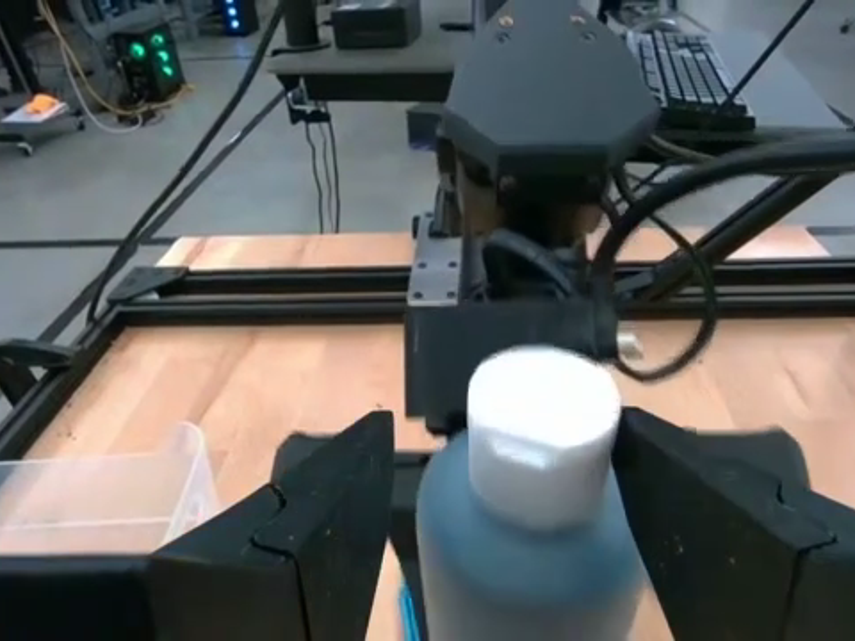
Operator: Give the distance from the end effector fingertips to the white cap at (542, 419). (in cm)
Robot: Around 1.5 cm, I'd say.
